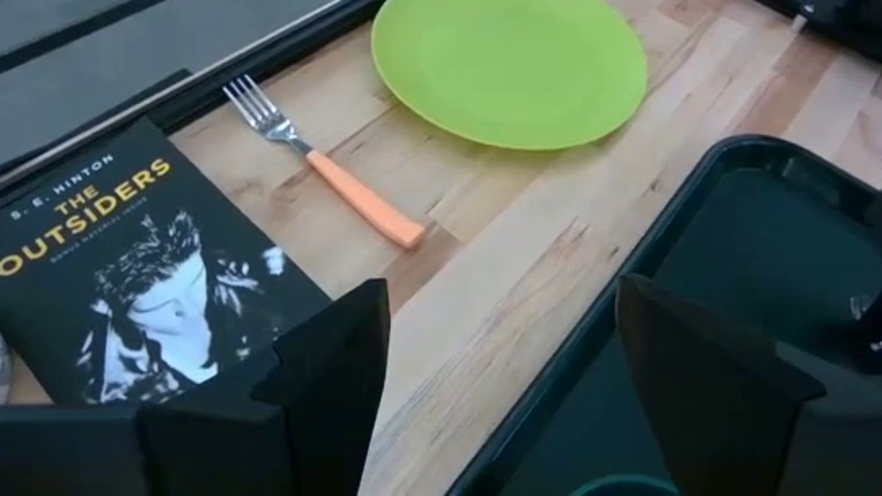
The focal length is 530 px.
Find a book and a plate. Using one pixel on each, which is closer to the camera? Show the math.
Book: at (135, 285), depth ~ 32.3 cm
Plate: at (508, 56), depth ~ 50.1 cm
Depths: 32.3 < 50.1
Closer to the camera: book
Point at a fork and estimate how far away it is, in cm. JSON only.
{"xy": [256, 106], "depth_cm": 43.3}
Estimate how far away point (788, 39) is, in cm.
57.6
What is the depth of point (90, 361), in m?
0.300
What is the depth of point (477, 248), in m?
0.382
